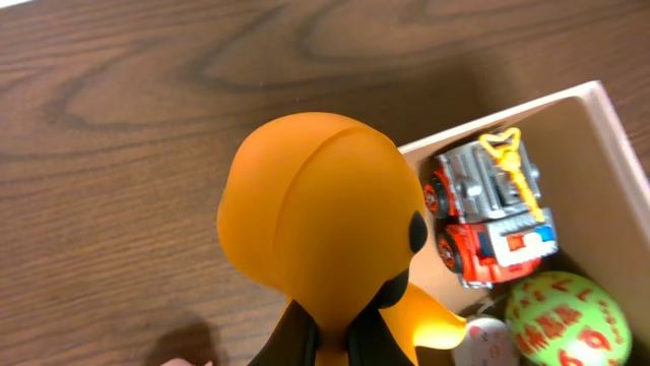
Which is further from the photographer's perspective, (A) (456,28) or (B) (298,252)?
(A) (456,28)

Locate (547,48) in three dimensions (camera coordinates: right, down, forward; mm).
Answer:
(196, -121, 291)

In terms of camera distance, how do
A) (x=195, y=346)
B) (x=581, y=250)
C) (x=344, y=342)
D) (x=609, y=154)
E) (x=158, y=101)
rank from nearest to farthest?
(x=344, y=342) → (x=609, y=154) → (x=581, y=250) → (x=195, y=346) → (x=158, y=101)

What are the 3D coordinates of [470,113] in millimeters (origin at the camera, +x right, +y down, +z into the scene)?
(122, -60, 281)

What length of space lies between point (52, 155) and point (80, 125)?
3.2cm

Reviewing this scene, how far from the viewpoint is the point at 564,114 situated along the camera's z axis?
0.645 ft

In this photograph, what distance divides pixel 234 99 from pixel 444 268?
0.715ft

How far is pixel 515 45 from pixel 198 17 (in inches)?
10.93

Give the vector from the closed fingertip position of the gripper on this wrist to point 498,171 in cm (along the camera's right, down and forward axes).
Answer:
(10.1, -4.1, 9.8)

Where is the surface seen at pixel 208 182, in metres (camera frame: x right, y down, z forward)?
(-0.096, -0.001, 0.264)

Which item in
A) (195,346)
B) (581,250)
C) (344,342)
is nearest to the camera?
(344,342)

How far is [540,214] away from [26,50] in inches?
15.88

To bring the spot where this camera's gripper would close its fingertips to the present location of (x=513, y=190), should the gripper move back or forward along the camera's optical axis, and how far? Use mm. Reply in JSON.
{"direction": "forward", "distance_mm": 96}

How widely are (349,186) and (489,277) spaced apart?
0.186 metres

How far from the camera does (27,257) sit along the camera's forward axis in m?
0.251

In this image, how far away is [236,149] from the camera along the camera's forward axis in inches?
10.54

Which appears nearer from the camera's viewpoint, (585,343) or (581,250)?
(585,343)

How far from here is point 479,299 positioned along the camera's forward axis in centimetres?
25.7

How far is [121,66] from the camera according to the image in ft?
0.891

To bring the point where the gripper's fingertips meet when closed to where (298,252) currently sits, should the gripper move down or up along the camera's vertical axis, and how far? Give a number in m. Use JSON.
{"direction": "up", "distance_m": 0.019}

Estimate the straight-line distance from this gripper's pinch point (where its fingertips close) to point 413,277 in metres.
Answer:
0.181

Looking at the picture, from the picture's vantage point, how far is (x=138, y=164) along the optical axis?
263 mm

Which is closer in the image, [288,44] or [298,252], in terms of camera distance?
[298,252]

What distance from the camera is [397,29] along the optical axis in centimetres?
28.7

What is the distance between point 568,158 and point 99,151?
0.340 meters

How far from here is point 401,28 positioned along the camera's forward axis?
0.941 feet

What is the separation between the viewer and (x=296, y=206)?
0.072 m
